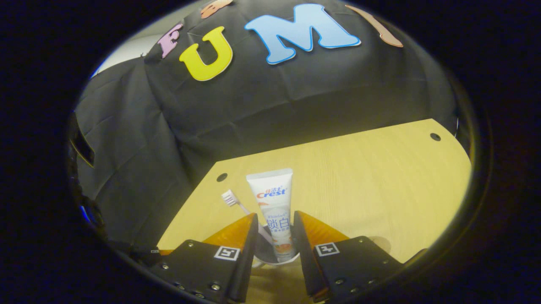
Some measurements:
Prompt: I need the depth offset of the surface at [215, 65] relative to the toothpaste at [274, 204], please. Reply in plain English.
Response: Subtracting the depth of the toothpaste at [274, 204] from that of the surface at [215, 65] gives 34.2 centimetres.

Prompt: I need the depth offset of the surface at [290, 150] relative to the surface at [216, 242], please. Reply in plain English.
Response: Subtracting the depth of the surface at [216, 242] from that of the surface at [290, 150] gives 46.3 centimetres.

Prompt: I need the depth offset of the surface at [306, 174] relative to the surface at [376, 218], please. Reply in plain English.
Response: Subtracting the depth of the surface at [376, 218] from that of the surface at [306, 174] gives 20.5 centimetres.

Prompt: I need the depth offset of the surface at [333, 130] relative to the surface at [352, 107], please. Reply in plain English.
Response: Subtracting the depth of the surface at [352, 107] from that of the surface at [333, 130] gives 7.9 centimetres.

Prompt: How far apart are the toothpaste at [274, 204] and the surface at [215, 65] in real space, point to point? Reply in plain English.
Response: The distance of the toothpaste at [274, 204] from the surface at [215, 65] is about 67.0 centimetres.

